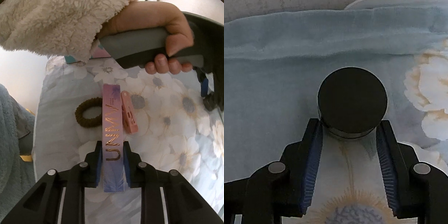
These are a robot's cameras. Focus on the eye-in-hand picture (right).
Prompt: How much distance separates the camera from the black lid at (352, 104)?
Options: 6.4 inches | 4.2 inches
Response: 4.2 inches

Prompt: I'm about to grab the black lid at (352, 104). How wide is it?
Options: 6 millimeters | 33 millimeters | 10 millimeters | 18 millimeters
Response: 33 millimeters

